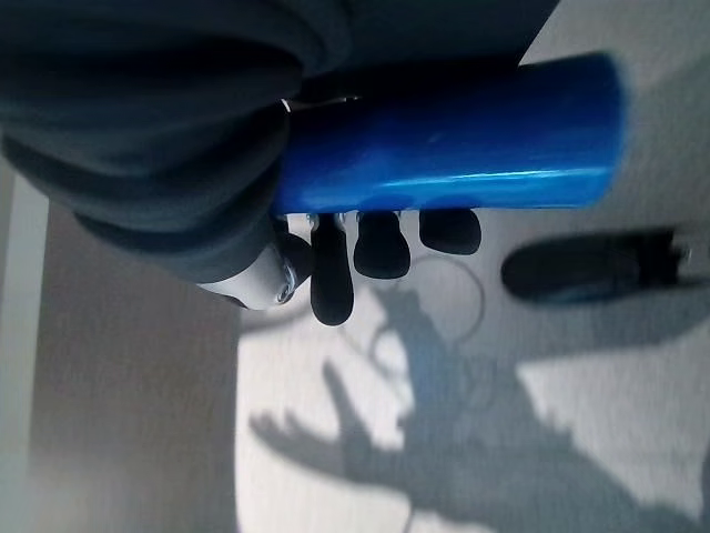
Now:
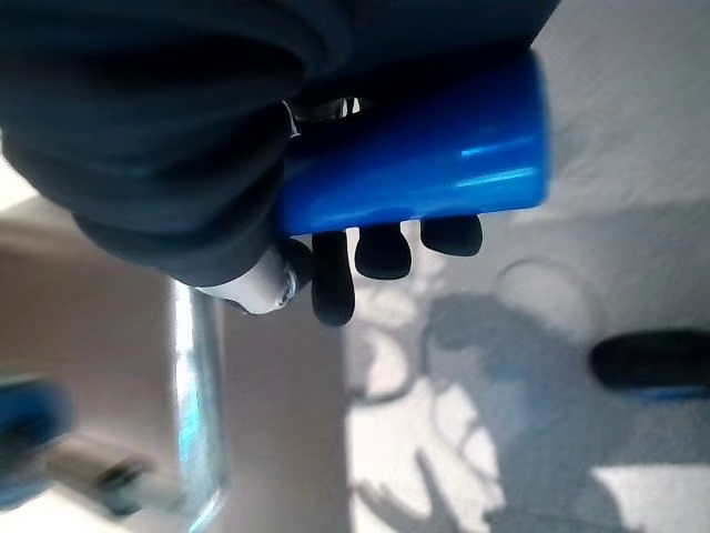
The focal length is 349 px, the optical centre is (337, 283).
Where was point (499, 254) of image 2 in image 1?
hidden
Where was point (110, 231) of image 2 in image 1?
on the gripper
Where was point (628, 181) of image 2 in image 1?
hidden
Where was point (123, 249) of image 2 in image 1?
on the gripper
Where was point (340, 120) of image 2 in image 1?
moved
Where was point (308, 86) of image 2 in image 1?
on the gripper
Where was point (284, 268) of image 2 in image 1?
on the gripper
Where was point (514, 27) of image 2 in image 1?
on the gripper
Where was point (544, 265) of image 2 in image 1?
hidden
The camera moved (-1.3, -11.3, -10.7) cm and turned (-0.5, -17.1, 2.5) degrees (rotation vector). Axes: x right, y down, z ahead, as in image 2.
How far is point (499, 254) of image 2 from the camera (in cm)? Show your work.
In image 1: hidden, so can't triangulate
Depth ≈ 44.5 cm
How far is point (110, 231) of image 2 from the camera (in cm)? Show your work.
In image 1: it moves with the camera, so can't triangulate
Depth ≈ 6.3 cm
